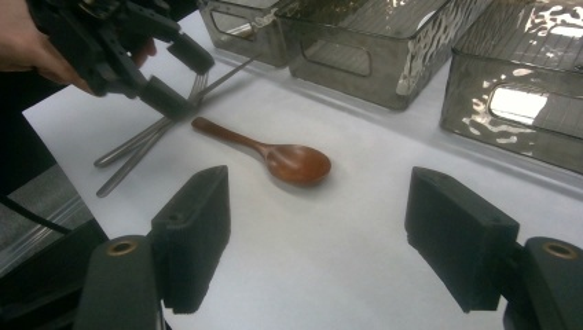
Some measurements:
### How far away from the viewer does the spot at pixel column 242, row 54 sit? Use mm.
415 millimetres

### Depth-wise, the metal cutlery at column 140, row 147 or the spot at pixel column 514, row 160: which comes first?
The spot at pixel column 514, row 160

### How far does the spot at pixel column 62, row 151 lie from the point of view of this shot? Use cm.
36.9 centimetres

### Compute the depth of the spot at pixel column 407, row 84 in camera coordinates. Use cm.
26.6 centimetres

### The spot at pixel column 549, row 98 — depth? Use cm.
19.1 centimetres

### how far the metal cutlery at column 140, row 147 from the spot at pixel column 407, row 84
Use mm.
286 millimetres

